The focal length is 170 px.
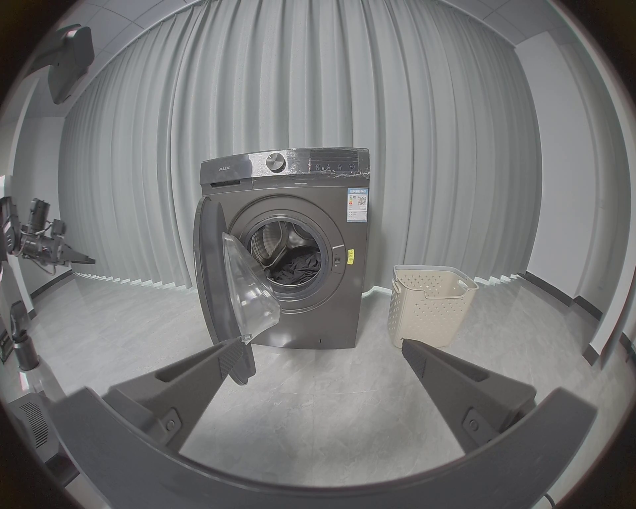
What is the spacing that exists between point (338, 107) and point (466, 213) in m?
1.17

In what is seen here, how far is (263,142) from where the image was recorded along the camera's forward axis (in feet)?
3.08

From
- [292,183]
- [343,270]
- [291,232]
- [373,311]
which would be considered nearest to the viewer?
[292,183]

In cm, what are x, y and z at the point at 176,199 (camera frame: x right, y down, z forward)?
(-102.6, -39.5, 99.8)

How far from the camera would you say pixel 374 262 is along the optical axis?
3.909ft

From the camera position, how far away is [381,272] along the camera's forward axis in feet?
4.09

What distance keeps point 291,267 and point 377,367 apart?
24.34 inches

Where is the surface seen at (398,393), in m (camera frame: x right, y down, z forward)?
(0.311, 0.542, 0.518)

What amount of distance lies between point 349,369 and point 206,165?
3.229ft

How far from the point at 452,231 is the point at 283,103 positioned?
1.49 m

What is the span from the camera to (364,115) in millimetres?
866

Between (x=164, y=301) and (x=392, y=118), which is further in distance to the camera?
(x=164, y=301)

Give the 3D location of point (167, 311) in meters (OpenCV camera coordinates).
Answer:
(-1.085, 0.414, 0.954)

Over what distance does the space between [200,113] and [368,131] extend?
1143 mm

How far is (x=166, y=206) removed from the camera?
1.03 metres

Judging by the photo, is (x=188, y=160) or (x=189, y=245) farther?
(x=189, y=245)

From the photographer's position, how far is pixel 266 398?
1.707 feet

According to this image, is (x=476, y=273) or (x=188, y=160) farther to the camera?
(x=476, y=273)

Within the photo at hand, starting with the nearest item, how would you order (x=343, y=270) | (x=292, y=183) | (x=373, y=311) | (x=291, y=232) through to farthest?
(x=292, y=183) → (x=343, y=270) → (x=291, y=232) → (x=373, y=311)

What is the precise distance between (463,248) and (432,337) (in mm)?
877

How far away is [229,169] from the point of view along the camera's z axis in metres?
0.51

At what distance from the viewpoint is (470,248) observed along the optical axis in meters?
1.13

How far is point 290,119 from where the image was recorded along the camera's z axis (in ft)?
3.00
